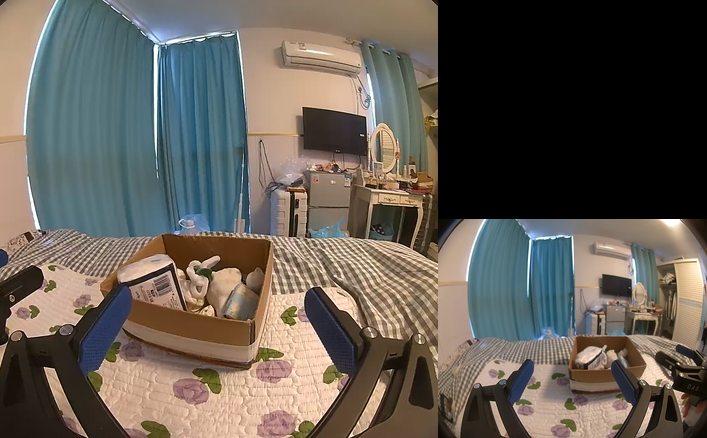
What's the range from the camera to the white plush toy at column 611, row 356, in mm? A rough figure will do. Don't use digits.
Three hundred fifty-six millimetres
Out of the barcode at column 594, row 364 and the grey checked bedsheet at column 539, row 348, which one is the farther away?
The grey checked bedsheet
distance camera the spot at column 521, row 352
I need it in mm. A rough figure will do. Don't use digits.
Four hundred seventy-nine millimetres
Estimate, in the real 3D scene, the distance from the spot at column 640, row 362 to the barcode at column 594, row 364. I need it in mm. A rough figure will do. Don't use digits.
One hundred forty-six millimetres
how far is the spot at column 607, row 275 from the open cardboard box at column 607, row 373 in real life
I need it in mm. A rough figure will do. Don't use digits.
Two thousand one hundred eleven millimetres
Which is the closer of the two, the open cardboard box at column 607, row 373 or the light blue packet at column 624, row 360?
The open cardboard box
